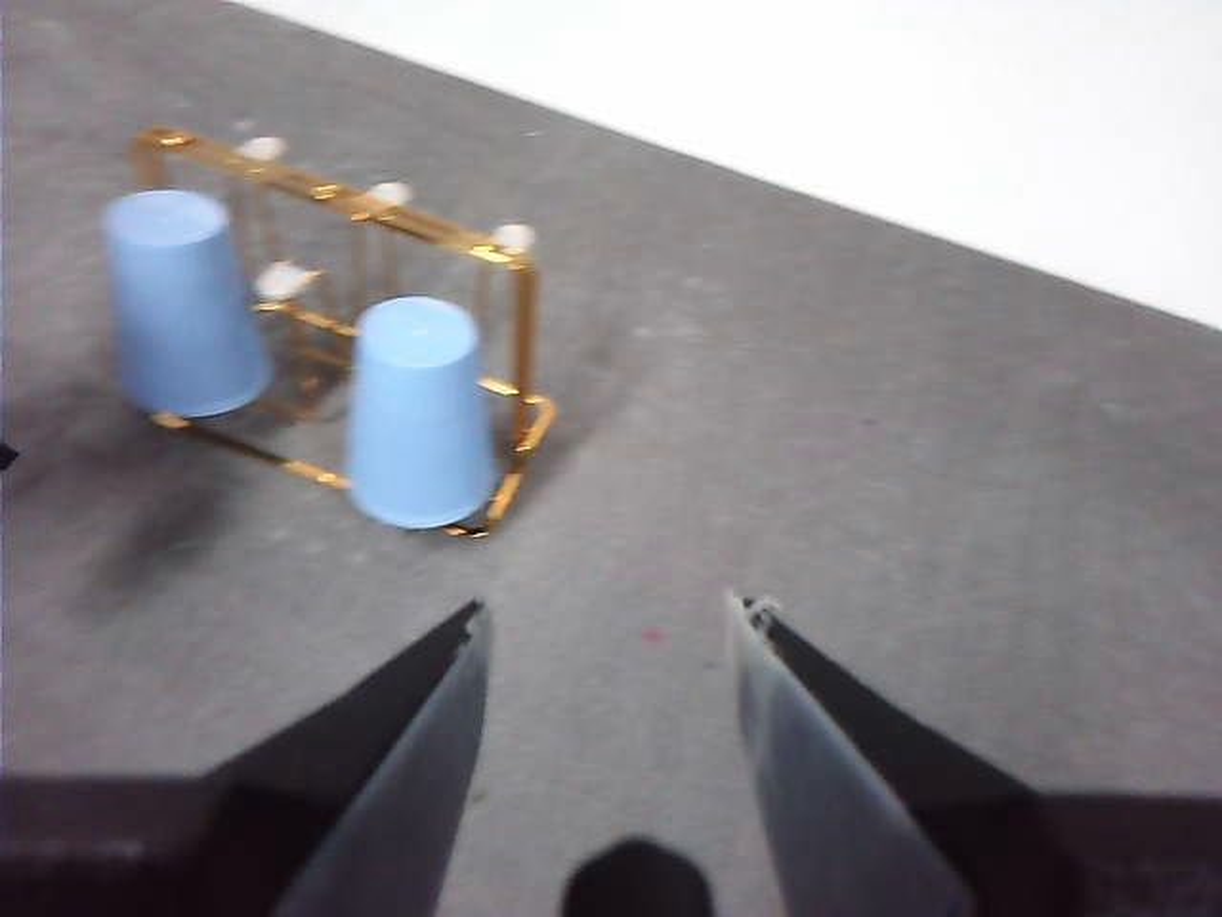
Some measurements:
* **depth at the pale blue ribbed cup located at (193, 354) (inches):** 18
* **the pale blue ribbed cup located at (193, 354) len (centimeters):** 12
